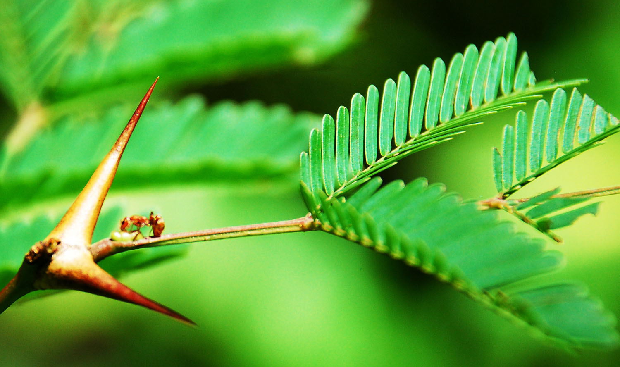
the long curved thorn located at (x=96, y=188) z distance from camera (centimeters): 9.0
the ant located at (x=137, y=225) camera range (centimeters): 9.9
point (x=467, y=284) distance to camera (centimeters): 8.3
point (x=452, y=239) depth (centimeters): 8.6
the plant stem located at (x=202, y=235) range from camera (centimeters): 9.2
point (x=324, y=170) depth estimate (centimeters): 10.3
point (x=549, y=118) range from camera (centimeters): 10.4
